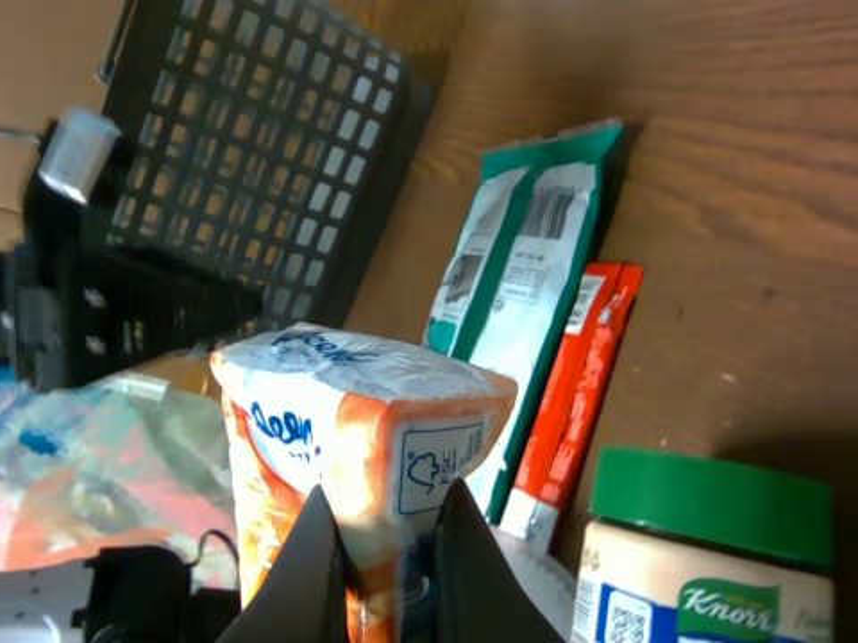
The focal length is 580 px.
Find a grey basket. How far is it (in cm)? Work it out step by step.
Position in the image: (276, 118)
Edge pixels: (110, 96), (389, 206)
Apparent size = √((389 - 110)² + (206 - 96)²) = 300 px
Actual size ≈ 26.5 cm
Distance = focal length · actual size / apparent size = 580 · 26.5 / 300 = 51.2 cm
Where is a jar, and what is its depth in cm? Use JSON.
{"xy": [705, 554], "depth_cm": 15.3}
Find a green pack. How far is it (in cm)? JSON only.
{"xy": [503, 302], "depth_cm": 34.3}
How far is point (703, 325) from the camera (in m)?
0.240
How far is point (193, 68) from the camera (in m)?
0.474
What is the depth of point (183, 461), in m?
1.049
